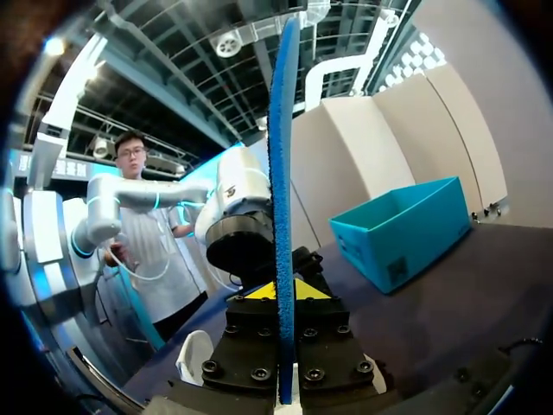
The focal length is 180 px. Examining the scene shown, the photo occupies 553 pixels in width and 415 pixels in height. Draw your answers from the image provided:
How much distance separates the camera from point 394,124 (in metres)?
1.663

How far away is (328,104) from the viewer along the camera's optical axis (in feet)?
5.042

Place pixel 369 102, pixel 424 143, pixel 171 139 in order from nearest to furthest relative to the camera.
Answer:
1. pixel 424 143
2. pixel 369 102
3. pixel 171 139

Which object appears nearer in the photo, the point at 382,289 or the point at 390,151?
the point at 382,289

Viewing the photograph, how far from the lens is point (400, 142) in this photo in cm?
169.1

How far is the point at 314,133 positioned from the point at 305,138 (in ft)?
0.352

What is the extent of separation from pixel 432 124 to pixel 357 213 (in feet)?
6.007

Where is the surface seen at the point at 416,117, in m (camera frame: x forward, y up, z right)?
(1.464, 1.079, 1.449)

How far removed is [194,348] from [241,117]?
7290 millimetres

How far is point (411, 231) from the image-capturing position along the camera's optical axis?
288 millimetres

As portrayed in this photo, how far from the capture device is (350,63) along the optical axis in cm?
400.8

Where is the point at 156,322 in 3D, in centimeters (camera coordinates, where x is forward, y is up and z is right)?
(58.8, -53.0, -63.9)

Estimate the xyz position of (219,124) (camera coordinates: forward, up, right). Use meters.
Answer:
(5.913, 3.291, -2.605)

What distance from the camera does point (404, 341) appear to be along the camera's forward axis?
0.163 m

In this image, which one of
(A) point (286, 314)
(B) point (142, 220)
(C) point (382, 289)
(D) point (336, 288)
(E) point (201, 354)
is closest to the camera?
(A) point (286, 314)

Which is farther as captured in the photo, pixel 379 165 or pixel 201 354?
pixel 379 165

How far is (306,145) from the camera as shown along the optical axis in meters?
1.760

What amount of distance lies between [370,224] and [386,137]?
1.561 m

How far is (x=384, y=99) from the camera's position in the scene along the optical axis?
1610 millimetres

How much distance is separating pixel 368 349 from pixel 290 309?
0.225 m

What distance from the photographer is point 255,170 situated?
11.81 inches

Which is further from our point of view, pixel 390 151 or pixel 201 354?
pixel 390 151

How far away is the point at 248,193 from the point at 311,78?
605.2 centimetres
